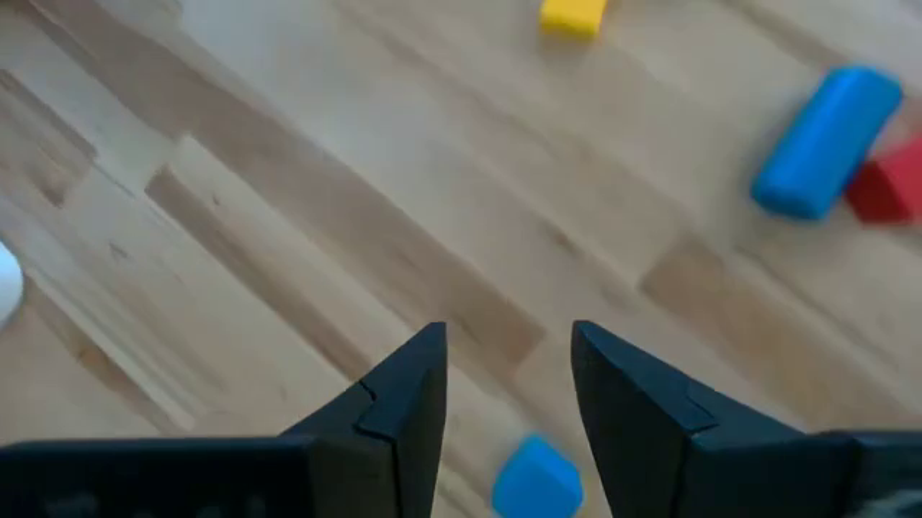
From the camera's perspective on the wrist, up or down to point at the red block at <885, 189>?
up
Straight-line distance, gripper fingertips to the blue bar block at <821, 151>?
about 6.9 inches
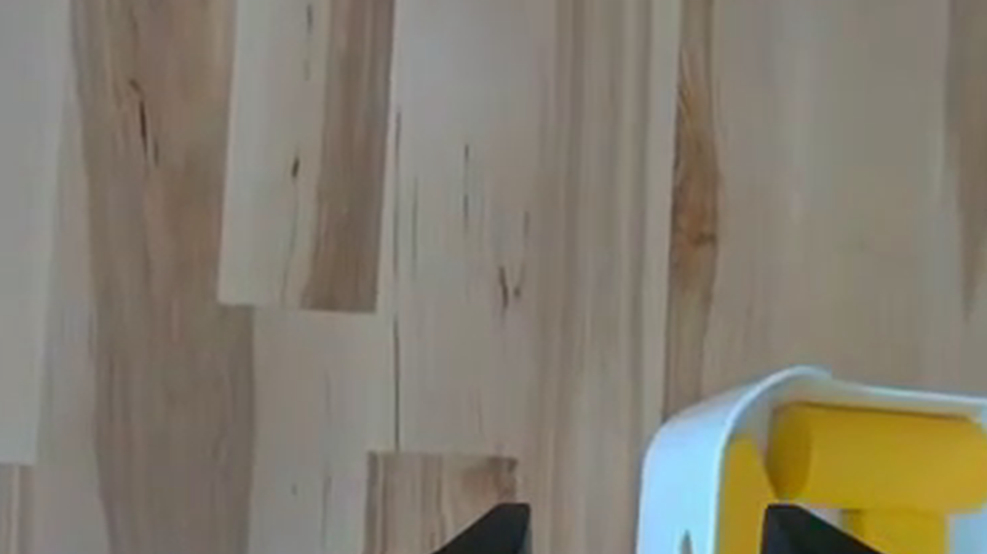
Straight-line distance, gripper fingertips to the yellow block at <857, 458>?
about 6.1 inches
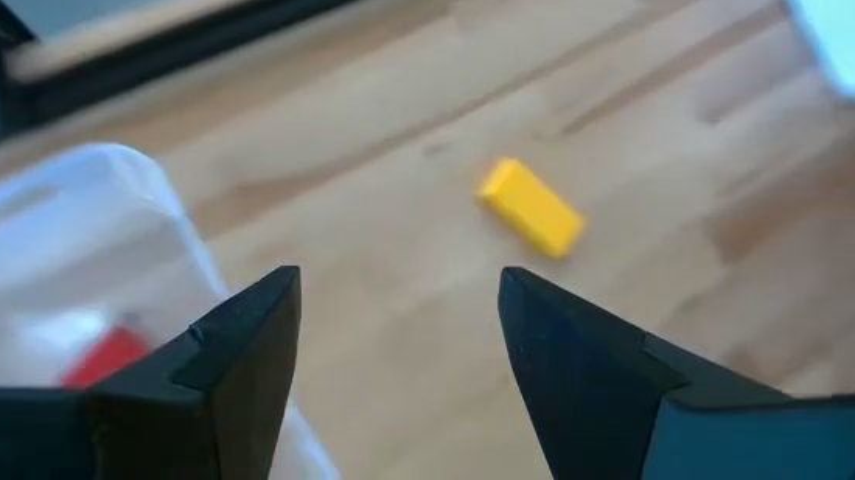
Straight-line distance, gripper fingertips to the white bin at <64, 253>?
about 9.0 inches
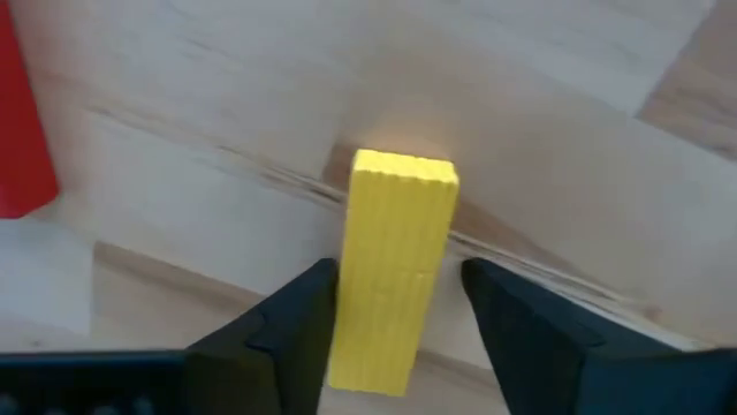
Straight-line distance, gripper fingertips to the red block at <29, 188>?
about 3.9 inches
